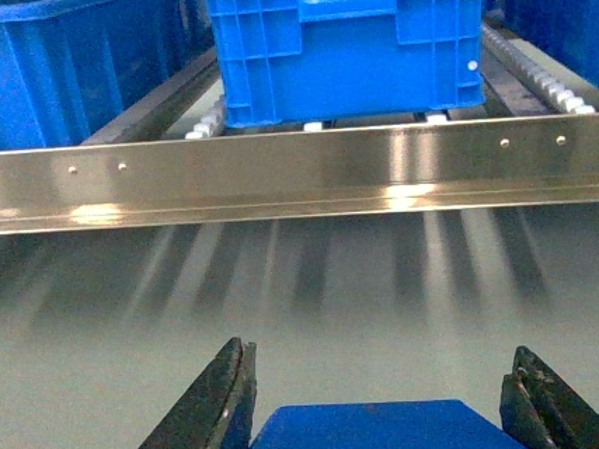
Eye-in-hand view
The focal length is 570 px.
Estimate depth: the spot at (559,38). Somewhere near 0.809 meters.
From where this photo was taken, how far away is the spot at (406,2)? It's about 0.603 meters away.
What is the depth value of the spot at (462,31)? 0.619 meters, roughly.
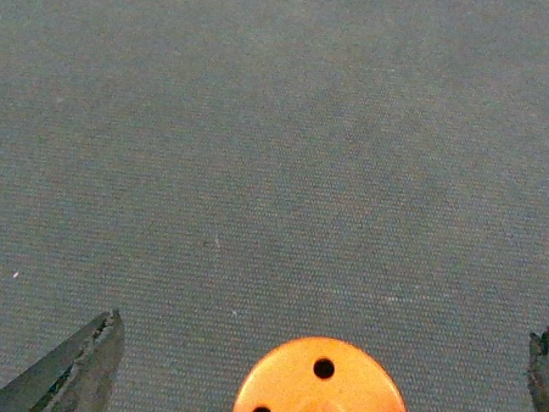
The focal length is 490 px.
Estimate depth: the spot at (319,385). Somewhere near 0.124 meters.
From where this photo was taken, how far away is the spot at (481,92)? It's about 0.280 meters away.
What is the depth value of the spot at (448,237)? 0.230 meters, roughly.
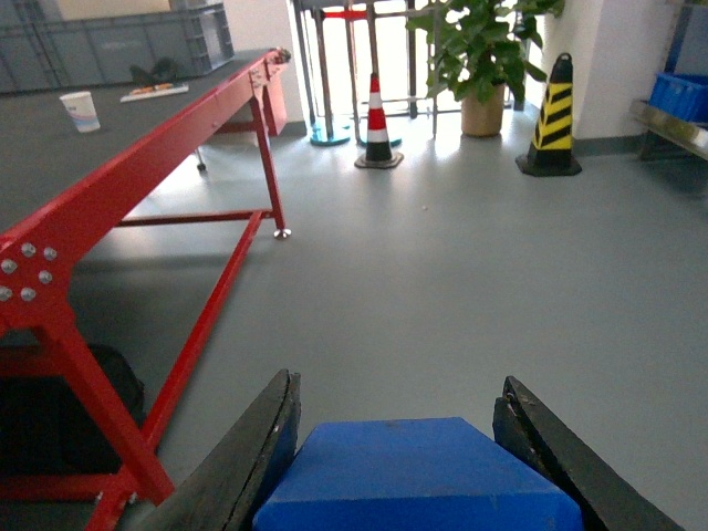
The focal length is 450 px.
Estimate depth: the spot at (551,87). Somewhere near 2.505 meters.
From where this photo was taken, how far away is the spot at (164,99)? It's about 1.376 meters away.
What is the depth value of the spot at (103,59)? 1.654 meters, roughly.
